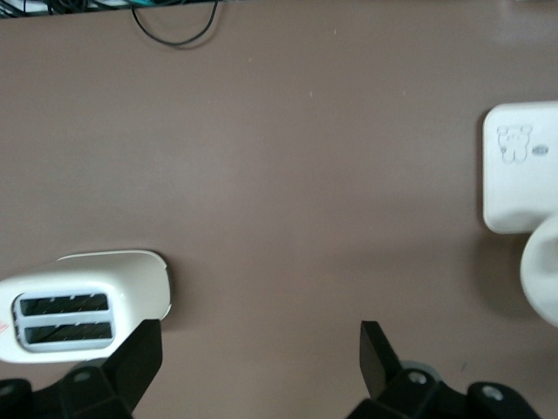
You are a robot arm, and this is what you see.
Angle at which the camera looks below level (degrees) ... 86
